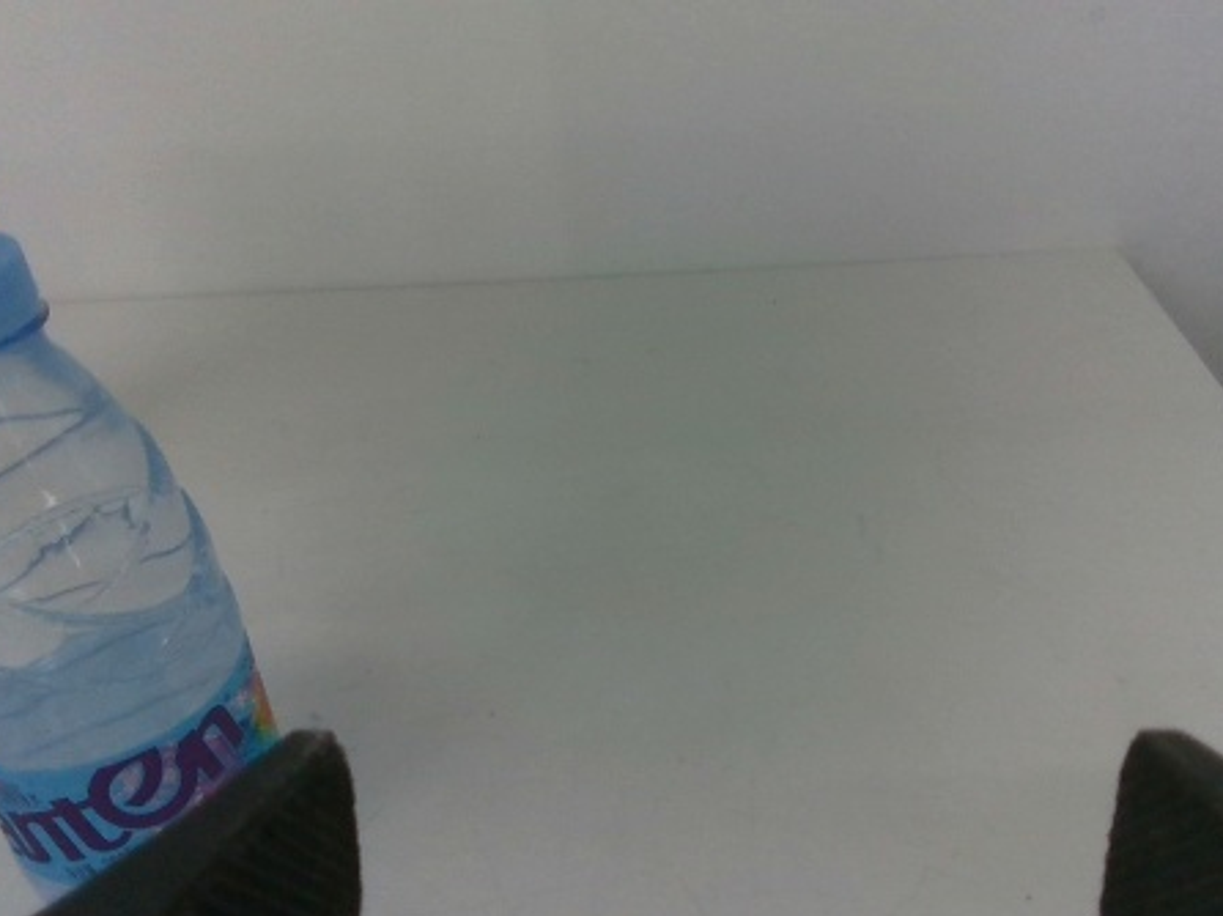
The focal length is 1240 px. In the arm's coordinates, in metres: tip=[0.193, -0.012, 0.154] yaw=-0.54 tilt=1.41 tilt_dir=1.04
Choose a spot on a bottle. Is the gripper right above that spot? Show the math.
Bottle: pixel (72, 612)
Going straight down, the gripper lands: below the picture
Offset right in the picture ≈ -0.128 m
Offset up in the picture ≈ 0.119 m
Picture right, in the arm's axes = (cos(yaw), sin(yaw)) = (cos(-0.54), sin(-0.54)) = (0.858, -0.514)
Picture up, in the arm's axes = (-sin(yaw), cos(yaw)) = (0.514, 0.858)
Move = offset right × picture right + offset up × picture up = -0.128 × (0.858, -0.514) + 0.119 × (0.514, 0.858) = (-0.049, 0.168) m
New position = tip + move = (0.193, -0.012) + (-0.049, 0.168) = (0.144, 0.156) m
Length of the move = √((-0.049)² + 0.168²) = 0.175 m
Lined up (within 0.02 m)? 0.175 ≥ 0.02, so no
